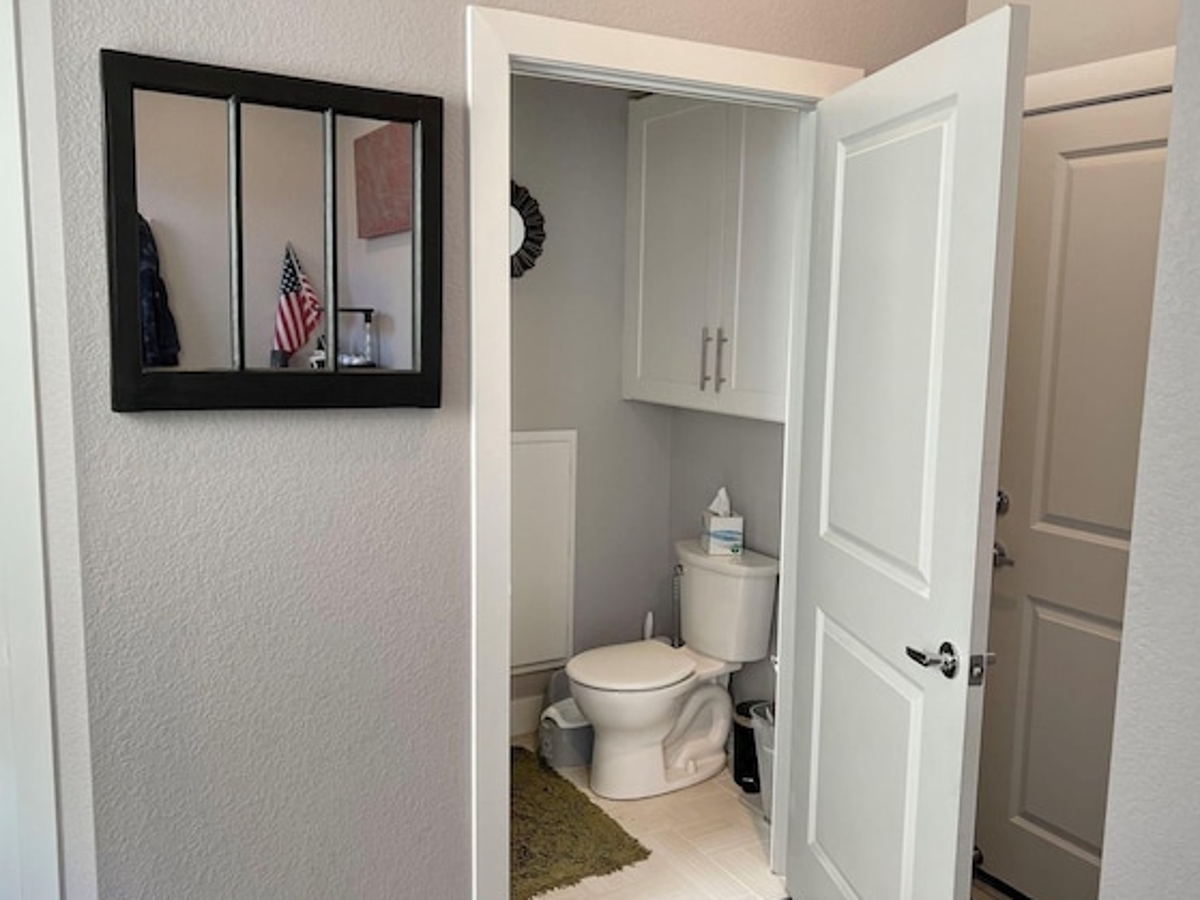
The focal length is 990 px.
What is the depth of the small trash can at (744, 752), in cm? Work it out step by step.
Endpoints: (741, 701), (747, 794)
True size ~ 28.7 cm
Size in the image = sqrt((747 - 741)**2 + (794 - 701)**2) = 93 px
Depth = focal length * true size / size in the image = 990 * 28.7 / 93 = 305.5 cm
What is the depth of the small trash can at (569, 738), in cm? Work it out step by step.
Endpoints: (565, 697), (565, 770)
True size ~ 23.5 cm
Size in the image = 770 - 697 = 73 px
Depth = focal length * true size / size in the image = 990 * 23.5 / 73 = 318.7 cm
